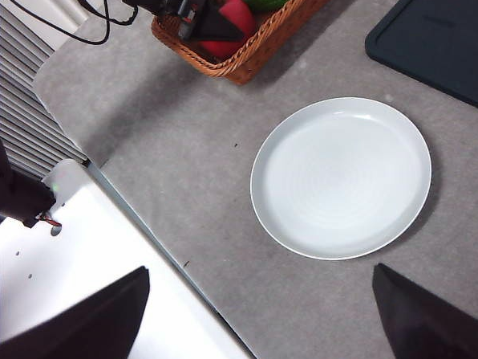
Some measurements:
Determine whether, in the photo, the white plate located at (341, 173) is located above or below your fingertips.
above
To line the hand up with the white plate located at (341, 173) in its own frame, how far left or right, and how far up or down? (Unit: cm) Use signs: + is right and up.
(8.6, -5.4)
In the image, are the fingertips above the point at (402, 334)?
yes
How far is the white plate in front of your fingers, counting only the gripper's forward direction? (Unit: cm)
26.5
